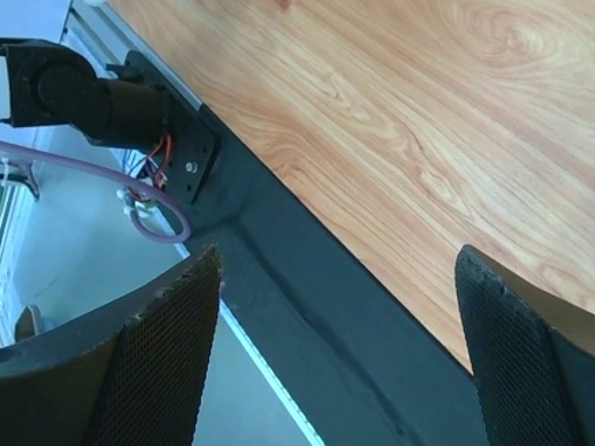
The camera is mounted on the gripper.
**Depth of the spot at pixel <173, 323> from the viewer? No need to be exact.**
11 cm, roughly.

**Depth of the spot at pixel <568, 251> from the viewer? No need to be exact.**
25 cm, roughly.

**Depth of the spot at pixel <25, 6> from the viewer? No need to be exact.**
68 cm, roughly.

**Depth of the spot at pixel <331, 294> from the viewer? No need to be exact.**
37 cm, roughly.

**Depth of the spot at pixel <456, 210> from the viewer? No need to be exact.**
30 cm, roughly.

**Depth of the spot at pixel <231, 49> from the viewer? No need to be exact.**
46 cm, roughly.

